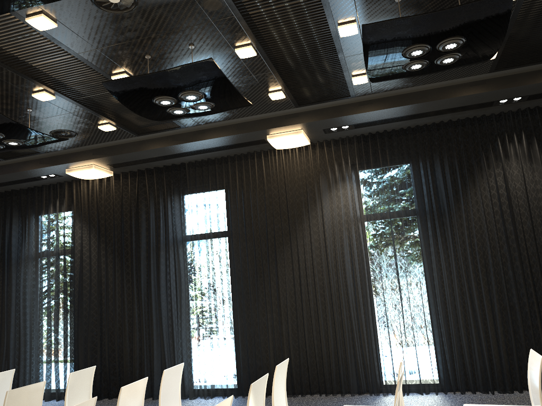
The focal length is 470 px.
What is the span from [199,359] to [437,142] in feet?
14.6

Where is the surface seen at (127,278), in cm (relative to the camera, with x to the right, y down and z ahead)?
(-222, 118, 726)

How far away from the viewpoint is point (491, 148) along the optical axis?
6123mm

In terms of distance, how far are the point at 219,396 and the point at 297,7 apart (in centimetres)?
535

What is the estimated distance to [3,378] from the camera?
4.67 metres

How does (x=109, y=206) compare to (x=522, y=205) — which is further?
(x=109, y=206)

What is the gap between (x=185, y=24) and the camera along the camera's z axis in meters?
3.88

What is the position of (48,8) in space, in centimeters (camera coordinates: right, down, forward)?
(-167, -146, 352)

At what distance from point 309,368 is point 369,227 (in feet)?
6.73

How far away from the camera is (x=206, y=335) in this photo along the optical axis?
671 centimetres

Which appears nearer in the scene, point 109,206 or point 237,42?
point 237,42

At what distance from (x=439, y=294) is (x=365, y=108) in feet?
8.26

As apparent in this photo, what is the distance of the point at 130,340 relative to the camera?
23.2 feet

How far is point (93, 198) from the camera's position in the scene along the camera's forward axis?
7.64 m

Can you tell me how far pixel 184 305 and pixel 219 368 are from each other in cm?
106

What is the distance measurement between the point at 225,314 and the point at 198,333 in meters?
0.49

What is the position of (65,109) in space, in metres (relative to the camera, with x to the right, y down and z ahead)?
(-2.35, -1.07, 5.37)

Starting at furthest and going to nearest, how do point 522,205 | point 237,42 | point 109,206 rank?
point 109,206
point 522,205
point 237,42

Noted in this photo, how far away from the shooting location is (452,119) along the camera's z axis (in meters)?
6.35

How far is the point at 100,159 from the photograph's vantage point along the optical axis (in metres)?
6.86

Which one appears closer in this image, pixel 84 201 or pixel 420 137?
pixel 420 137

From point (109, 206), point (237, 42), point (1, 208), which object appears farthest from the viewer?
point (1, 208)

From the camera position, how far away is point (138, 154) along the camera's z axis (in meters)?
6.76
